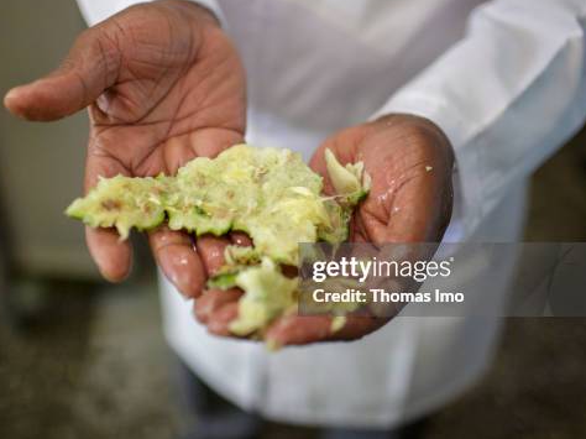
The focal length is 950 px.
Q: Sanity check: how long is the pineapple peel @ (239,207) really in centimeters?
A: close to 17.0 centimetres
